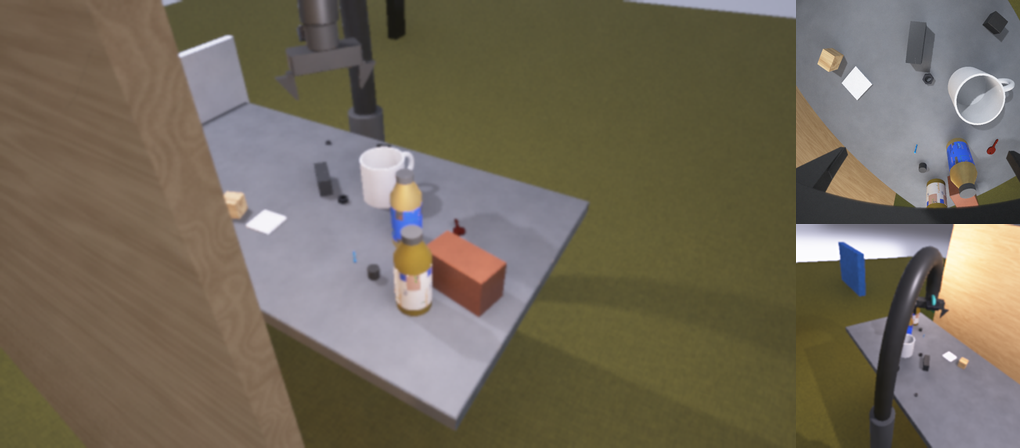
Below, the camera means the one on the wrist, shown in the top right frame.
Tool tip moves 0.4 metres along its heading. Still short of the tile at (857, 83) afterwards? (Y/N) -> N.
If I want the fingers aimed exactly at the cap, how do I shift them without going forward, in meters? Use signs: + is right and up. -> (-0.01, -0.21)
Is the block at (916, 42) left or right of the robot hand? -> left
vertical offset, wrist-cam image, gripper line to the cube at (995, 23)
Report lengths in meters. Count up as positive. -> +0.12
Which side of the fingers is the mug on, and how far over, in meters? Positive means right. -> +0.10
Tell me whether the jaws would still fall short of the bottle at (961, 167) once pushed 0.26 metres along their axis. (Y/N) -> N.
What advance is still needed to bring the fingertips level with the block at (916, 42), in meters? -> 0.19
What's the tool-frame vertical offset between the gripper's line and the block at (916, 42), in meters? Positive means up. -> +0.07
